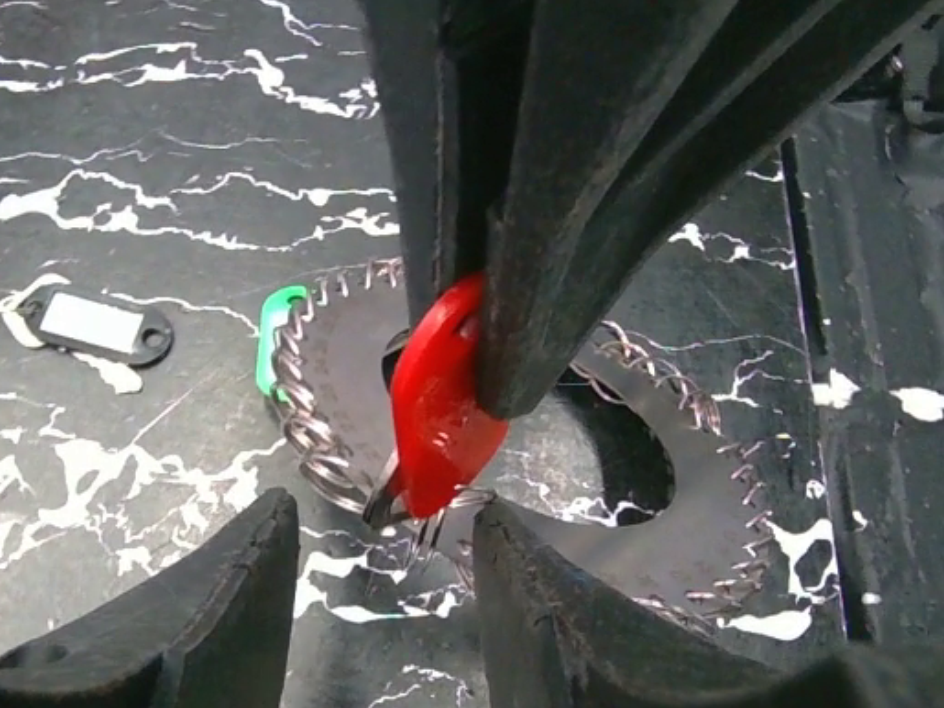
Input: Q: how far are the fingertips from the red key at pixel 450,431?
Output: 4.5 centimeters.
